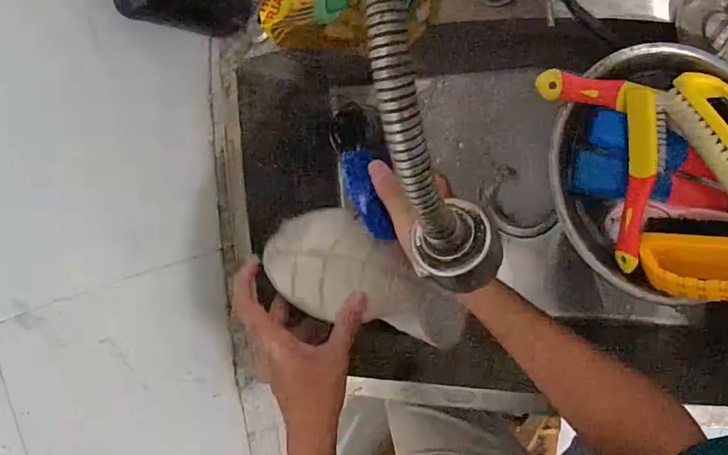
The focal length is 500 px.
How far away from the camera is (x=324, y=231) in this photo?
1.403ft

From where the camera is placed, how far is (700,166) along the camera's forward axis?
1.120ft

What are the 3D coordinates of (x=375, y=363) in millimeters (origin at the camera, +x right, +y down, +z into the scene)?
(16, 184, 652)

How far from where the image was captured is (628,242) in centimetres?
35.2

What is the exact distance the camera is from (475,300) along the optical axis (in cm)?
40.0

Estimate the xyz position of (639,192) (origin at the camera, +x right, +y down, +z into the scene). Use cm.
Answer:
(21.4, -3.6, 34.4)

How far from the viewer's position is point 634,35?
14.63 inches

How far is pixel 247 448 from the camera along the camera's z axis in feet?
1.924

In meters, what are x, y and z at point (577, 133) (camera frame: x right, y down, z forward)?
(0.173, -0.084, 0.378)

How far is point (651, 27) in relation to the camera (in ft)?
1.204

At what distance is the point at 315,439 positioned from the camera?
0.376 meters

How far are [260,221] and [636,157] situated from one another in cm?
38.9

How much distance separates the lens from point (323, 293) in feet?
1.376
